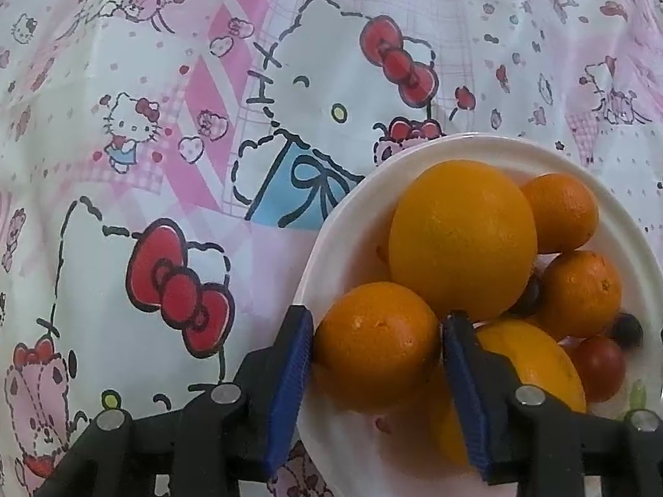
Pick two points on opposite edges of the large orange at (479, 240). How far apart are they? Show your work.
Actual size: about 5.3 cm
Endpoints: (389, 231), (536, 247)
Apparent size = sqrt((536 - 389)^2 + (247 - 231)^2) = 148 px
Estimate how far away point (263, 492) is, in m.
0.115
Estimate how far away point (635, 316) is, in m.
0.179
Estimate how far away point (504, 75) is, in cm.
20.7
